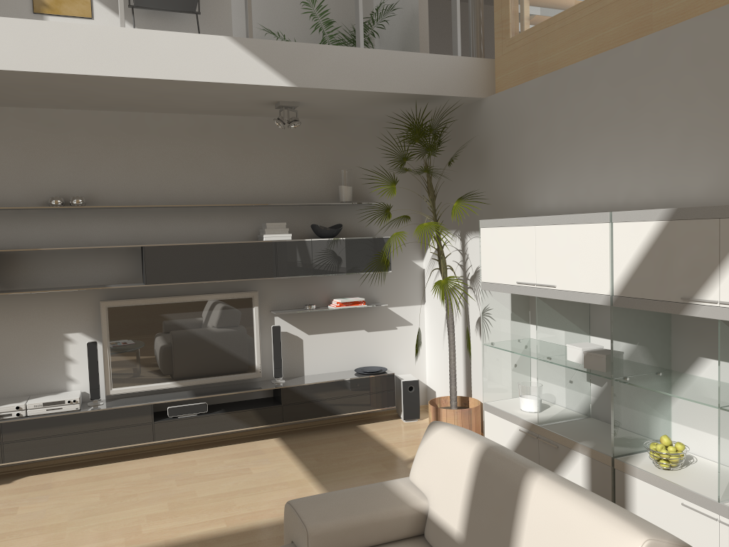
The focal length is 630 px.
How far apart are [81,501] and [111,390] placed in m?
0.96

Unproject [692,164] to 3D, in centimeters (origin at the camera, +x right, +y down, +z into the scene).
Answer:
(165, -55, 317)

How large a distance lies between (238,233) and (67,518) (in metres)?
2.44

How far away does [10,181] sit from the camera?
464 cm

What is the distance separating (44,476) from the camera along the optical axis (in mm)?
4616

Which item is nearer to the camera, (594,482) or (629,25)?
(594,482)

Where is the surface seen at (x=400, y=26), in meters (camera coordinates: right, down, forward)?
(0.36, -2.44, 6.24)

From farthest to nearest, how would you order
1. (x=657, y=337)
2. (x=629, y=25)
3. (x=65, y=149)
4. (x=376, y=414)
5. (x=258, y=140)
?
(x=376, y=414), (x=258, y=140), (x=65, y=149), (x=629, y=25), (x=657, y=337)

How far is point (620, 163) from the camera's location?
3613 mm

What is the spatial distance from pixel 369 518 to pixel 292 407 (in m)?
2.77

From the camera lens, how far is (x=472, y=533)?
2.28 metres

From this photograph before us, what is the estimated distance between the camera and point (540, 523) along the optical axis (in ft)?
6.58

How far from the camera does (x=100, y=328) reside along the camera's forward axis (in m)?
4.92

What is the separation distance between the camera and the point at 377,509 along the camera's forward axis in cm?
256

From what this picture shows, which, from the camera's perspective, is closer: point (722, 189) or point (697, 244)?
point (697, 244)

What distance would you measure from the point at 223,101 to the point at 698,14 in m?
3.11

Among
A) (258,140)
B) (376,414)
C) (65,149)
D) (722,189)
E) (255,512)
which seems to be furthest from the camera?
(376,414)

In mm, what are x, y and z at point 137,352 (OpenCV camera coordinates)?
(-1782, 622, 4945)

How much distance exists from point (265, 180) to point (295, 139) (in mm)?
440

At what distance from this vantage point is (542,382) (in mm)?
3796

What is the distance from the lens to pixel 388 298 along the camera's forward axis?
5.83 meters

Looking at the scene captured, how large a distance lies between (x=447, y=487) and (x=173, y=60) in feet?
10.1

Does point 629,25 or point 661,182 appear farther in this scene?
point 629,25
